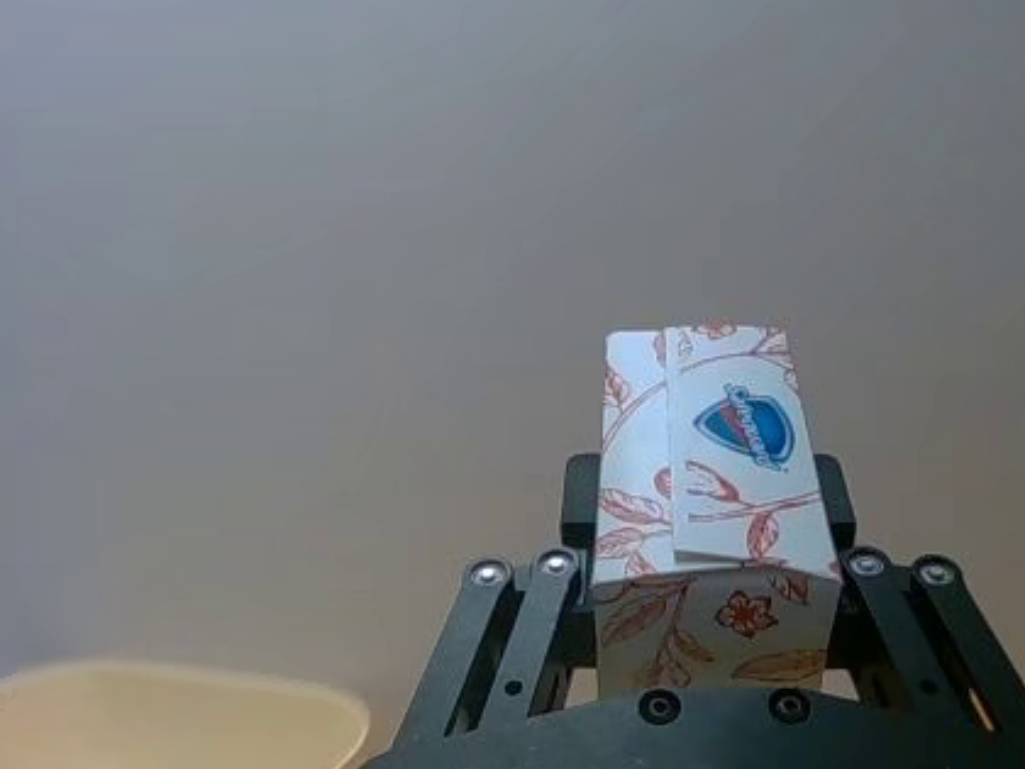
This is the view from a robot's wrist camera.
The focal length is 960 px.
the blue logo at <752, 426> z distance from camera = 16cm
